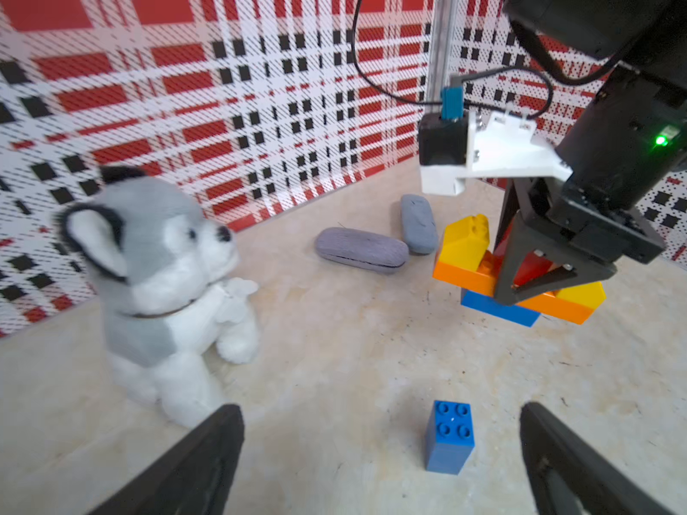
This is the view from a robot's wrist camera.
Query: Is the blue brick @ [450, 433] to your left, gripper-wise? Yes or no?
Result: no
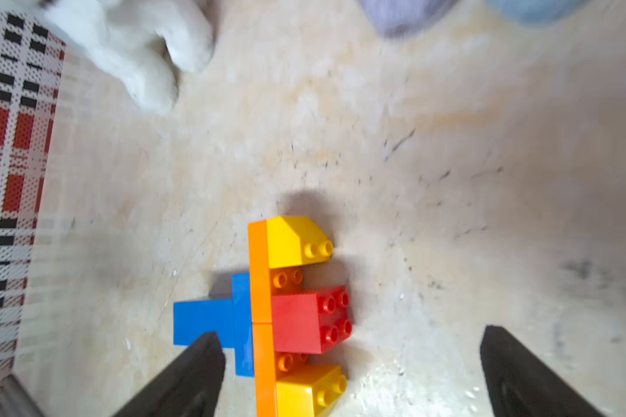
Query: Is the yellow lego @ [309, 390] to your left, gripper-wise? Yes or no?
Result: yes
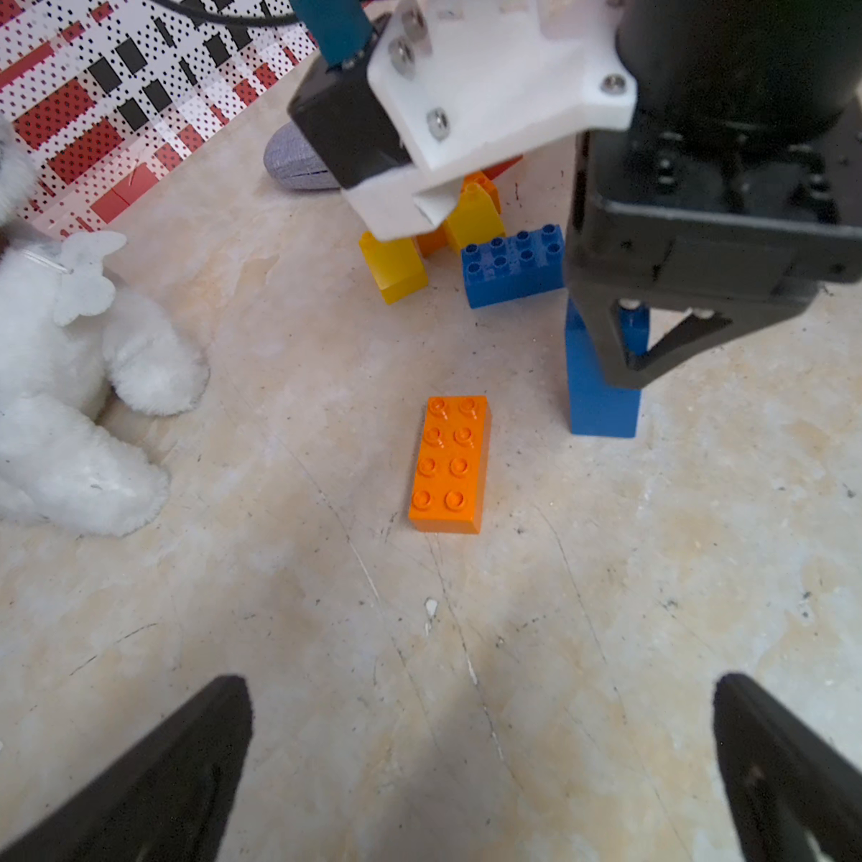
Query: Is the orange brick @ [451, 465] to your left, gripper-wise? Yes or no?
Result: yes
